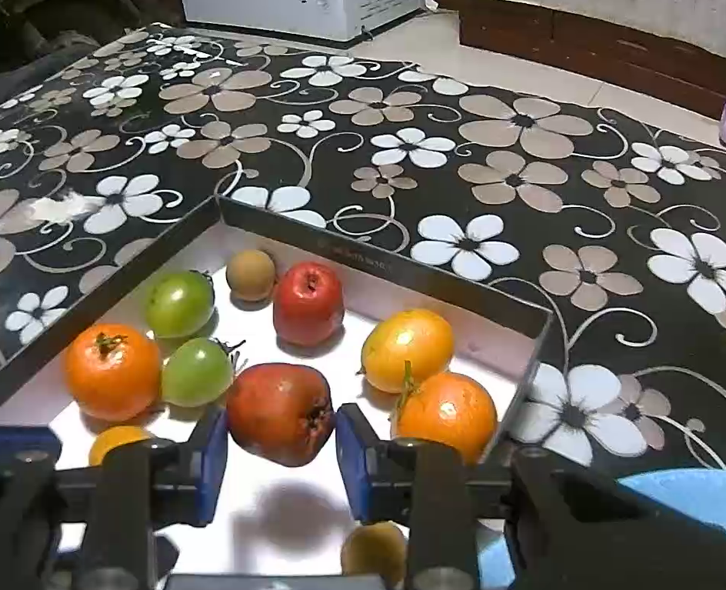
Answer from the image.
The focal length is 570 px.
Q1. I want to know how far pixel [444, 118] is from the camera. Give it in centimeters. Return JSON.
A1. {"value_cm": 42.0}

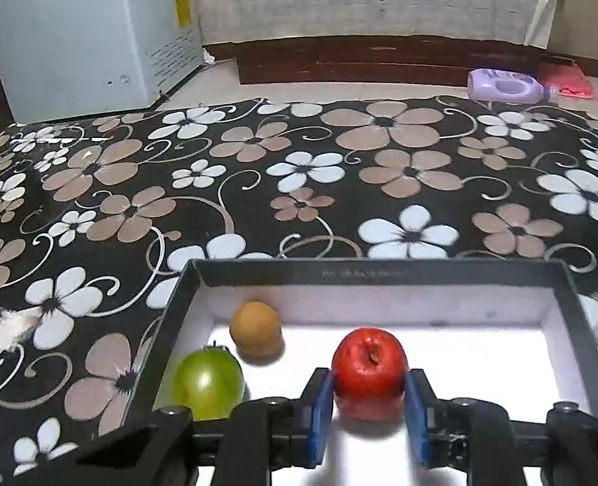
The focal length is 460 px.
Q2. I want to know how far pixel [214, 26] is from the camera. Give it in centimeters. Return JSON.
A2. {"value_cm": 199.1}

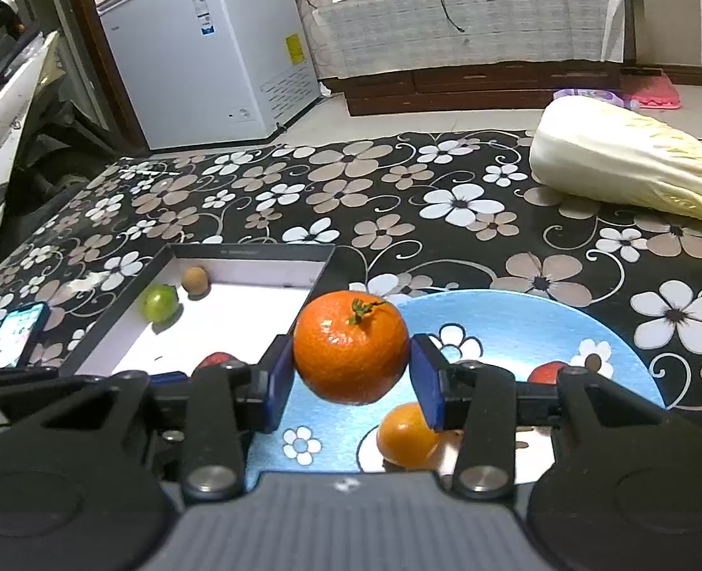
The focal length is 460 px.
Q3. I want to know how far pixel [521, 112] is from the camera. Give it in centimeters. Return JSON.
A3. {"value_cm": 160.6}

